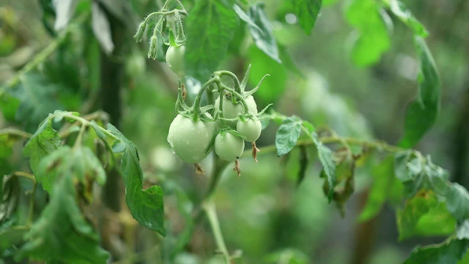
Does a 20 millimetres opening suffice to grasp the green tomato seen at (190, 138) across its width? (Y/N)
Answer:
N
Which is the more distant of the dark green leaf seen at (135, 192) and the green leaf seen at (423, 99)?
Answer:
The green leaf
Please, the length of the dark green leaf seen at (135, 192) (millimetres)?
Answer:
102 millimetres
